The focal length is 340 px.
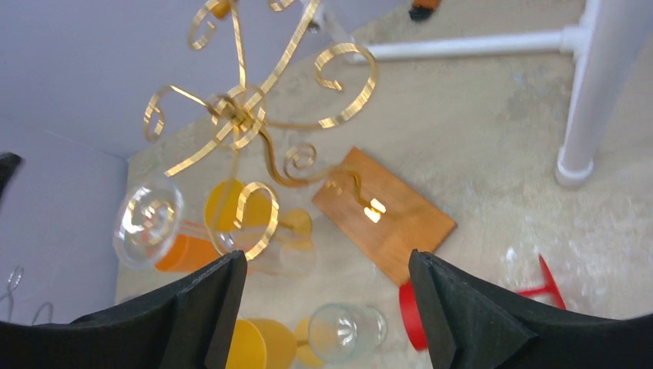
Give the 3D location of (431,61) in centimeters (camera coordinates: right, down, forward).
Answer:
(16.7, -21.6, 56.4)

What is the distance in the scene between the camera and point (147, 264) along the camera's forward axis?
0.231m

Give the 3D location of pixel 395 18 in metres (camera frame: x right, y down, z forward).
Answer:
(0.118, -0.322, 0.628)

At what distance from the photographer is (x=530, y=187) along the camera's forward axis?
1.437ft

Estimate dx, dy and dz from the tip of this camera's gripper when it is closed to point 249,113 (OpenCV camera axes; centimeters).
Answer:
(-6.3, -8.6, 11.4)

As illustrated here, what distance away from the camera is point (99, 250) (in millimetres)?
826

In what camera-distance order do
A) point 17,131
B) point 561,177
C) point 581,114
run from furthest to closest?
point 17,131 → point 561,177 → point 581,114

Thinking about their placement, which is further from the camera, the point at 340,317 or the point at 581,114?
the point at 340,317

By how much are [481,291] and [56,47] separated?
0.828 meters

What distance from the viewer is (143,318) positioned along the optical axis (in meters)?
0.067

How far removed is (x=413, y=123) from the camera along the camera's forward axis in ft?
1.798

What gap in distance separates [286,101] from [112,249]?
23.42 inches

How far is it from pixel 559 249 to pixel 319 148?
40.3cm

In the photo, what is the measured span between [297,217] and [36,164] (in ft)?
2.138

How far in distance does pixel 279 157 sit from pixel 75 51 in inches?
17.34

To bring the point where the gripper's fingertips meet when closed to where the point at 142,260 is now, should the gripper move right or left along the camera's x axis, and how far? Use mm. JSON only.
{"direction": "left", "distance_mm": 132}

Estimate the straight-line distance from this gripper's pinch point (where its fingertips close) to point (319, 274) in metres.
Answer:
0.422

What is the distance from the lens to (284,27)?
651 mm

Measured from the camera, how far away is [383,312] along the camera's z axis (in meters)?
0.485

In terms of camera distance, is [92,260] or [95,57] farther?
[92,260]

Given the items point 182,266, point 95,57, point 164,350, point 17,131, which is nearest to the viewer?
point 164,350

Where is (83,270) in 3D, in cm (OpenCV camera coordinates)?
(-59.0, 19.2, 78.2)

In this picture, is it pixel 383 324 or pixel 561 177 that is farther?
pixel 383 324

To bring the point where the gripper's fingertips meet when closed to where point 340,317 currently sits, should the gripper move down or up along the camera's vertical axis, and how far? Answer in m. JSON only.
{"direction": "down", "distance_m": 0.140}

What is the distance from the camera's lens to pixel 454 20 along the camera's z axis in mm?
565

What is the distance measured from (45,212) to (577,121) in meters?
0.994

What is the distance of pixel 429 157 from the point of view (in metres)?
0.517
